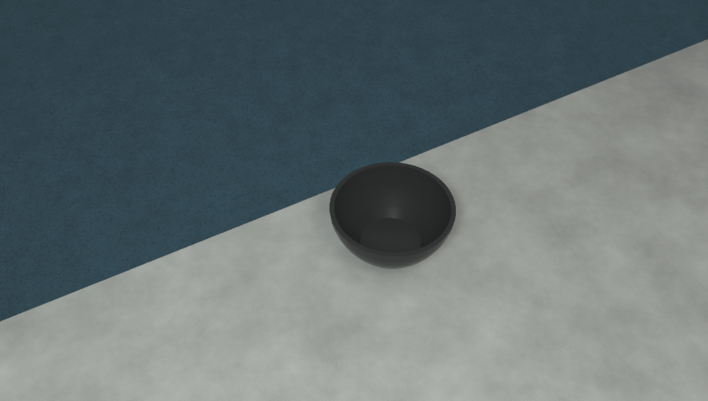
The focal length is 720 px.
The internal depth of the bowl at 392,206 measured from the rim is 5.0 centimetres.
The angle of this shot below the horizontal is 48°.
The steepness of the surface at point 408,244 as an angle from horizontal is 0°.
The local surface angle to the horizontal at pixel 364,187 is 68°.
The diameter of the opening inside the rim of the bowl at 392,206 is 10.9 centimetres.
